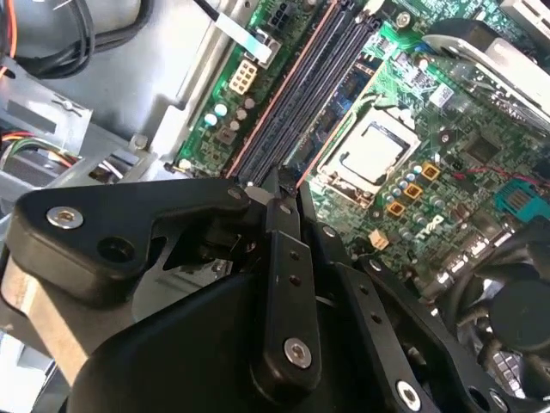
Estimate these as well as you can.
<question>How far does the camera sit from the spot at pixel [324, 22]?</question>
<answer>0.196 m</answer>
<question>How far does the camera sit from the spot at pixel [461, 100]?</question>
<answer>0.228 m</answer>
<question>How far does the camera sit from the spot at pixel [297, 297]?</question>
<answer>0.077 m</answer>
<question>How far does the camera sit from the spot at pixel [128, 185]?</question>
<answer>0.088 m</answer>
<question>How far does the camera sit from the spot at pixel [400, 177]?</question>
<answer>0.255 m</answer>
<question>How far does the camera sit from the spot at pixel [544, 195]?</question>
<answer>0.235 m</answer>
